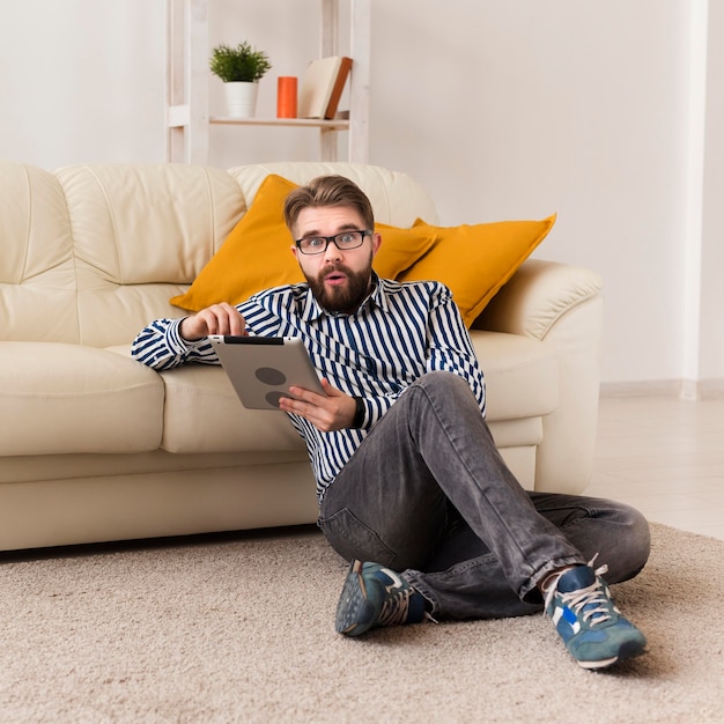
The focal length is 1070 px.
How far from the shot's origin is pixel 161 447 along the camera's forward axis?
2.23 metres

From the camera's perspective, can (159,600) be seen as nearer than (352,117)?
Yes

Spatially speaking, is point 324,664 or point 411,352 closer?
point 324,664

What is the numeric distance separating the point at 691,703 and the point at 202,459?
3.79ft

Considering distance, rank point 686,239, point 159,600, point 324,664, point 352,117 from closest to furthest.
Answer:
point 324,664 < point 159,600 < point 352,117 < point 686,239

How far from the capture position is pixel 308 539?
7.92 feet

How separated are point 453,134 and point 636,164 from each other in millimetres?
885

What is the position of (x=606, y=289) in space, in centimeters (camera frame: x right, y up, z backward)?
(106, 31, -464)

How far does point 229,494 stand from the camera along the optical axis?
2.34m

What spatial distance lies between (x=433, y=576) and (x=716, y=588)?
0.59 meters

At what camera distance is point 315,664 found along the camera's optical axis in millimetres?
1645

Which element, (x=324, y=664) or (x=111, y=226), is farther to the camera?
(x=111, y=226)

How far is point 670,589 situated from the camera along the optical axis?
203 cm

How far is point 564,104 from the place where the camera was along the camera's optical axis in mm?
4465

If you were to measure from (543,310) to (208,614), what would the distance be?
1.21m

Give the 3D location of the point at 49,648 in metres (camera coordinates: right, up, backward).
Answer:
(-0.50, -0.46, -1.71)

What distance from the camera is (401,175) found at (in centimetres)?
317

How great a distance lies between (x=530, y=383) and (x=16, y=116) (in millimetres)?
2159

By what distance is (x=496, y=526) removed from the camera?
5.39 feet

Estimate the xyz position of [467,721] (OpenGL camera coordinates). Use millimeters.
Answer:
(143, -485, -1446)

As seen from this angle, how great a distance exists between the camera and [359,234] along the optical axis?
199cm

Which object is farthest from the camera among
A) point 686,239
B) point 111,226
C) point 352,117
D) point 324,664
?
point 686,239

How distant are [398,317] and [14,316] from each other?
1.10m
